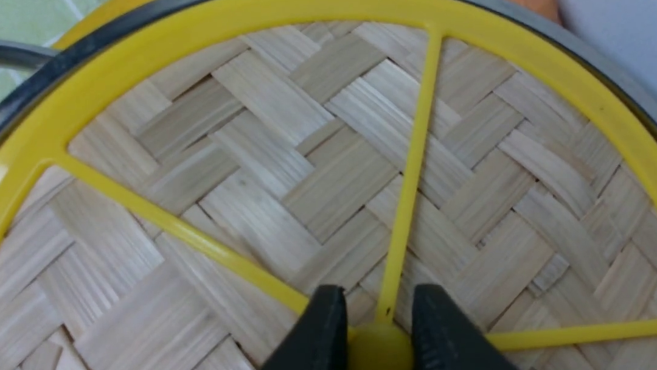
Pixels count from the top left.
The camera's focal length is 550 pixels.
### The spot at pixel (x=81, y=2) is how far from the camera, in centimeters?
32.2 centimeters, roughly.

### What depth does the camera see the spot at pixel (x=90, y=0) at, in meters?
That's 0.322 meters.

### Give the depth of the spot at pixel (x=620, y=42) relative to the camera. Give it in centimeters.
About 21.5 centimeters from the camera.

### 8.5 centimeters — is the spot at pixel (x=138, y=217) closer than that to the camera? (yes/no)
No

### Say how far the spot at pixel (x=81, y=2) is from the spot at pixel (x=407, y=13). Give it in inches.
Just about 9.1 inches.

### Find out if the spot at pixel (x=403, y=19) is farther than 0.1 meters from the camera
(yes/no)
Yes

